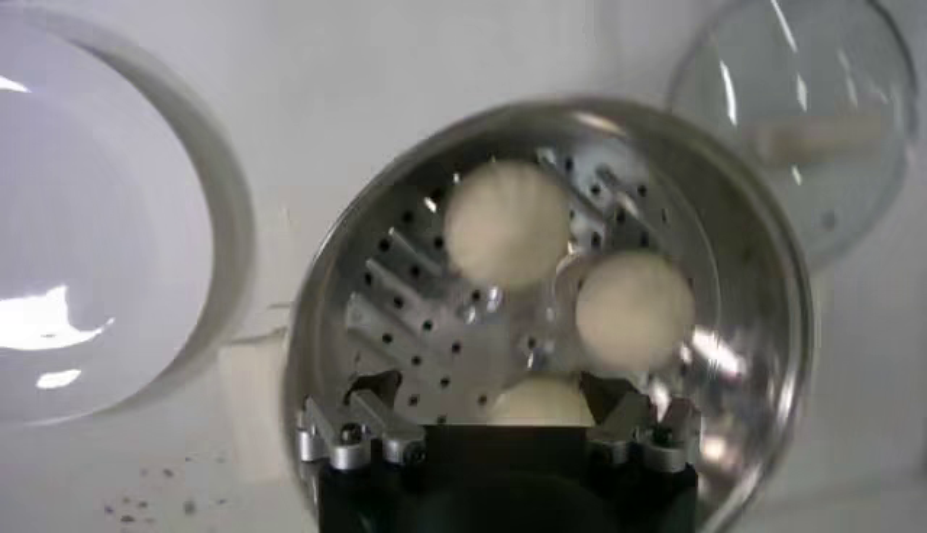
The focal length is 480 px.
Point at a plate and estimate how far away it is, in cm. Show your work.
Position in the image: (105, 212)
Edges: (106, 65), (106, 406)
Apparent size = 406 - 65 = 341 px
Actual size ≈ 27.9 cm
Distance = focal length × actual size / apparent size = 480 × 27.9 / 341 = 39.3 cm
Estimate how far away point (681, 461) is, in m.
0.147
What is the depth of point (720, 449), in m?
0.310
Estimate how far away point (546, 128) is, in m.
0.279
